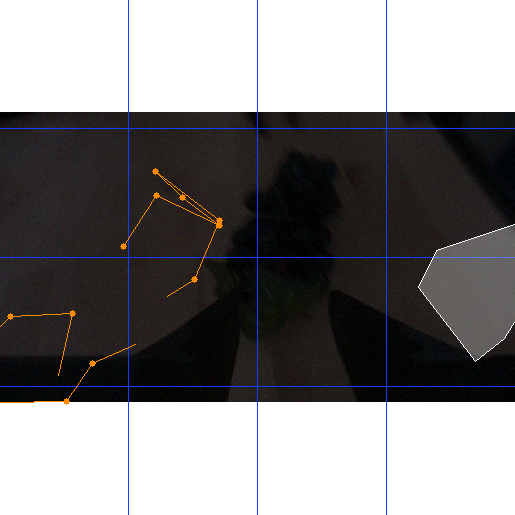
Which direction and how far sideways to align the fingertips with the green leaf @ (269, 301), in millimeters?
Left by 5mm.
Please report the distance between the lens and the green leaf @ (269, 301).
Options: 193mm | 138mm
138mm
